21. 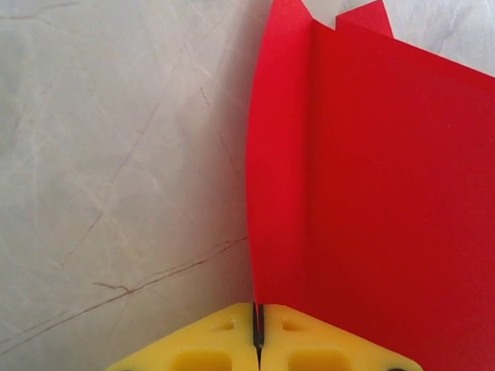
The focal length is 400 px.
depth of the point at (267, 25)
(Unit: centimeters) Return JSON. {"value_cm": 9}
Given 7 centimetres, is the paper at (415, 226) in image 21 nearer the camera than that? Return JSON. {"value": false}
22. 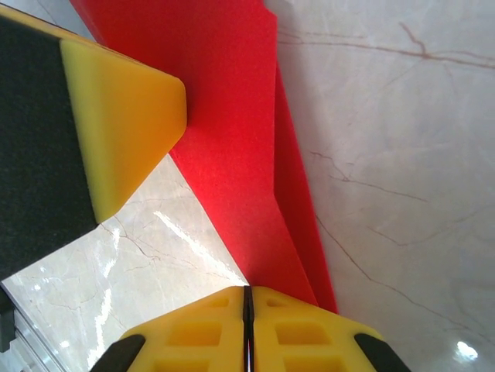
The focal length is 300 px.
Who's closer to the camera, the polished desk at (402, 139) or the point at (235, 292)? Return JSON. {"value": "polished desk at (402, 139)"}
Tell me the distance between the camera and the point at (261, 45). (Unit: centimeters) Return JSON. {"value_cm": 7}
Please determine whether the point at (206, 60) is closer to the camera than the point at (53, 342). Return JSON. {"value": true}
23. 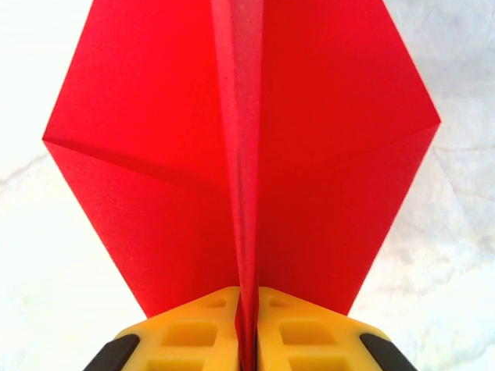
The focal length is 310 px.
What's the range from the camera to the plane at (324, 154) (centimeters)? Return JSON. {"value_cm": 8}
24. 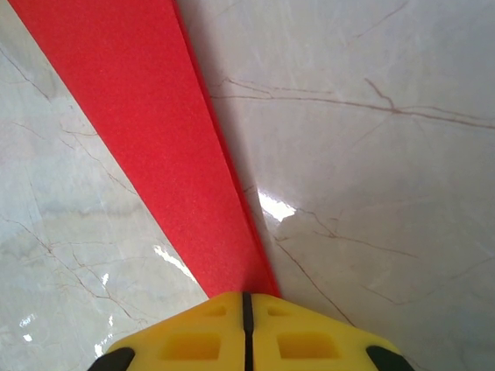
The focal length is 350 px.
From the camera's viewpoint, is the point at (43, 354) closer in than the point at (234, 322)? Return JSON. {"value": false}
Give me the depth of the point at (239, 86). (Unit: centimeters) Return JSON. {"value_cm": 7}
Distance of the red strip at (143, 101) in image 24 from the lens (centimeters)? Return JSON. {"value_cm": 9}
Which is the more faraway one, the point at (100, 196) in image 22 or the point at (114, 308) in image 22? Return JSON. {"value": "point at (114, 308) in image 22"}
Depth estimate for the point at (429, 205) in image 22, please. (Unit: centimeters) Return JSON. {"value_cm": 6}
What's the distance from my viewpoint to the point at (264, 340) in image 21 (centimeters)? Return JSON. {"value_cm": 7}
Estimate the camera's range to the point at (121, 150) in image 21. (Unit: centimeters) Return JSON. {"value_cm": 8}
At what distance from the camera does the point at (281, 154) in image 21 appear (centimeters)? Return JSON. {"value_cm": 10}
